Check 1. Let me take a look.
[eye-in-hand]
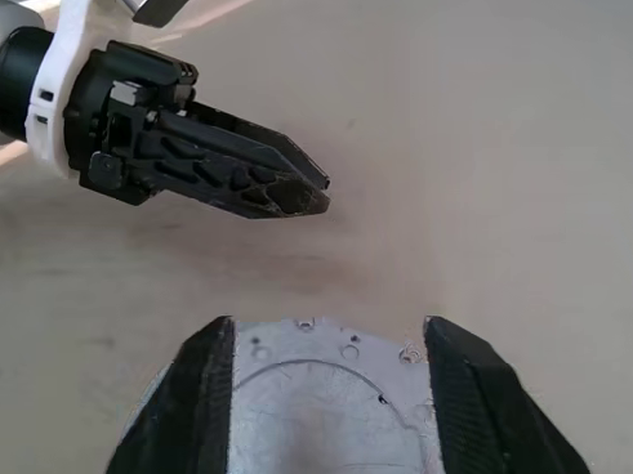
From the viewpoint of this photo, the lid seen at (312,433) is 0.12 metres away.
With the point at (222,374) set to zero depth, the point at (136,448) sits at -0.02 metres.
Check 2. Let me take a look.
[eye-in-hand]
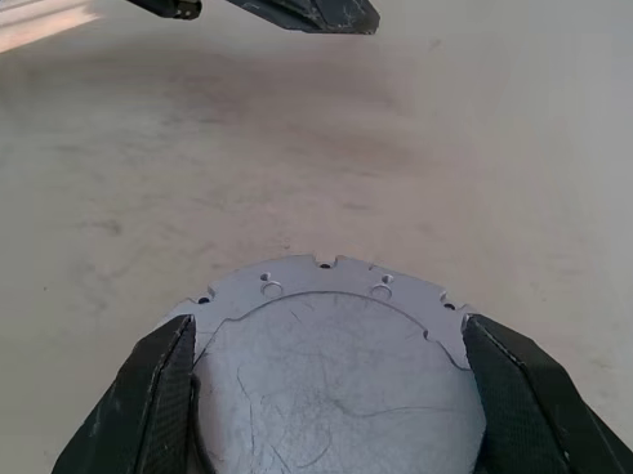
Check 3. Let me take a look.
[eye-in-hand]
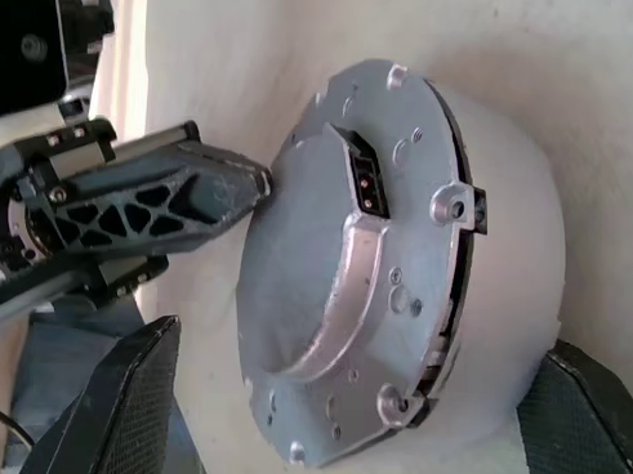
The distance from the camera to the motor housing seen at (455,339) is 0.08 metres.
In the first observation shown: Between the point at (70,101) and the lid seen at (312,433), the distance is 0.14 metres.
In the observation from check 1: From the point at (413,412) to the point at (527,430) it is 0.04 metres.
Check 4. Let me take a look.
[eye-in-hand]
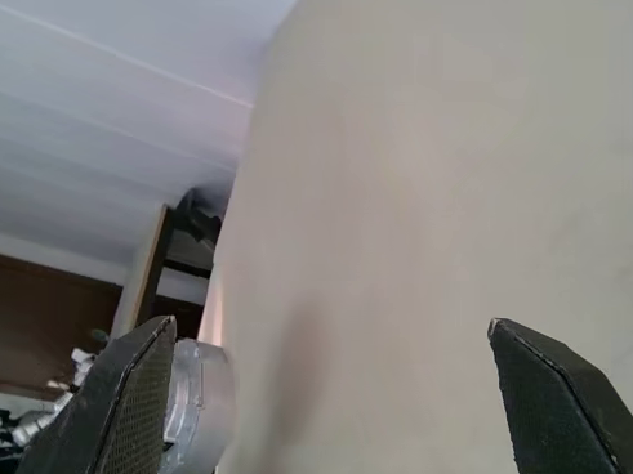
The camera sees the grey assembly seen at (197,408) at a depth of 0.29 metres.
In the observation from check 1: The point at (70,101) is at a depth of 0.17 metres.
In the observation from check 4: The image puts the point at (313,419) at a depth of 0.33 metres.
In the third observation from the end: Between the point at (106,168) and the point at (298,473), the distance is 0.13 metres.
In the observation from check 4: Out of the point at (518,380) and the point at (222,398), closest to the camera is the point at (518,380).
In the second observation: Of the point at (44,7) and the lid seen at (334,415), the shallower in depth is the lid seen at (334,415).
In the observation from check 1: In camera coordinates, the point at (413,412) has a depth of 0.11 metres.
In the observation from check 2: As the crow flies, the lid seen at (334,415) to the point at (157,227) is 0.09 metres.
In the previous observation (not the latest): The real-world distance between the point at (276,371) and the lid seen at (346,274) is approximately 0.03 metres.
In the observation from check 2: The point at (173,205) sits 0.16 metres from the camera.
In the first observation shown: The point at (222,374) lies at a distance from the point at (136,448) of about 0.02 metres.
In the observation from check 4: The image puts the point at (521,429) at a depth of 0.09 metres.
